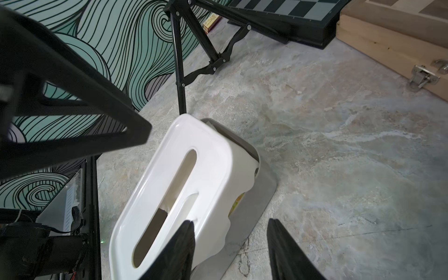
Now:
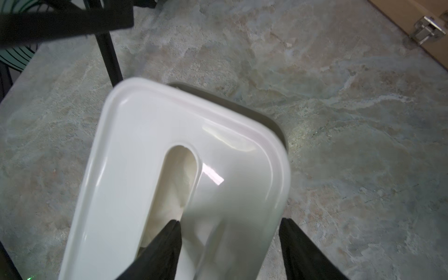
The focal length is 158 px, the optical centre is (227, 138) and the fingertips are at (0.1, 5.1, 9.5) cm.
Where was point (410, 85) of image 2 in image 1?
[417, 123]
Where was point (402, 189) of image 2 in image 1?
[410, 227]
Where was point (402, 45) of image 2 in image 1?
[406, 89]
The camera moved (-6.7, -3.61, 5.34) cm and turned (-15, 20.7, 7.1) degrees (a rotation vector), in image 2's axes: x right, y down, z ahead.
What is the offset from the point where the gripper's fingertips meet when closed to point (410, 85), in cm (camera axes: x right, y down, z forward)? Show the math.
In image 1: (417, 123)
Lens distortion: small
Without the rotation = (417, 123) rotated by (15, -20.7, -7.1) degrees = (319, 73)
Shift in x = 319 - 410 = -91 px
Pixels from centre = 319 - 227 = 92 px
Depth = (focal length * move right - pixels from centre * move ahead) / shift = (158 * (-6.7) - 92 * 5.34) / (-91) = (-1058.6 - 491.28) / (-91) = -1549.88 / (-91) = 17.0 cm
Right of the camera ~ 19.9 cm
Down from the camera ~ -5.3 cm
From the fingertips = (right, down, depth) - fingertips = (19.9, -5.3, 17.0) - (0.1, 5.1, 9.5) = (19.8, -10.4, 7.5) cm
Between the fingers? no
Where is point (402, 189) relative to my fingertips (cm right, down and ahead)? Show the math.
In image 1: (410, 227)
Lens distortion: small
Without the rotation = (410, 227) rotated by (15, -20.7, -7.1) degrees = (309, 151)
Shift in x = 309 - 402 = -93 px
Pixels from centre = 309 - 227 = 82 px
Depth = (focal length * move right - pixels from centre * move ahead) / shift = (158 * (-6.7) - 82 * 5.34) / (-93) = (-1058.6 - 437.88) / (-93) = -1496.48 / (-93) = 16.1 cm
Right of the camera ~ 17.9 cm
Down from the camera ~ 4.9 cm
From the fingertips = (right, down, depth) - fingertips = (17.9, 4.9, 16.1) - (0.1, 5.1, 9.5) = (17.8, -0.2, 6.6) cm
Between the fingers? no
